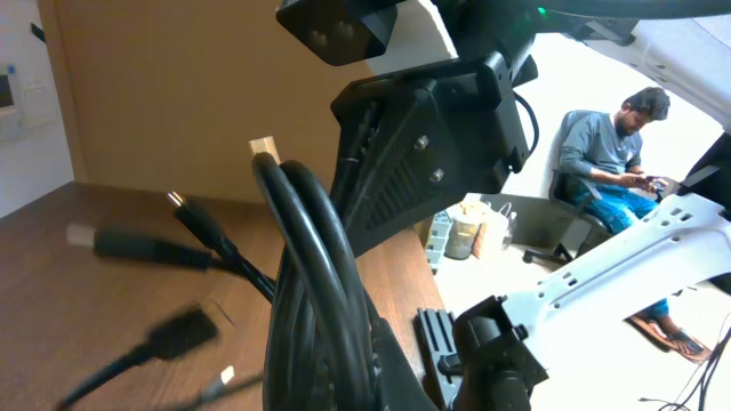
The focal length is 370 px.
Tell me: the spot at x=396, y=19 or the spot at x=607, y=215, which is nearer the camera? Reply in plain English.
The spot at x=396, y=19 is in front.
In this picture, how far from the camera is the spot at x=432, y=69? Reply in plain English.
177 mm or so.
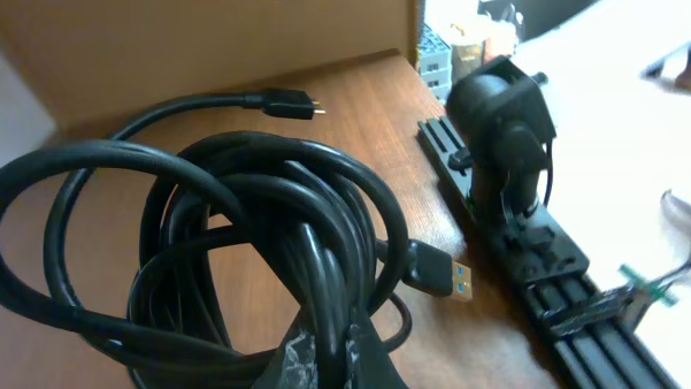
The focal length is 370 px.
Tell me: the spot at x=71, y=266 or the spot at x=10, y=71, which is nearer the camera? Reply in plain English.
The spot at x=71, y=266 is in front.
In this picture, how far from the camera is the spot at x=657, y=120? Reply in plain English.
1788 mm or so.
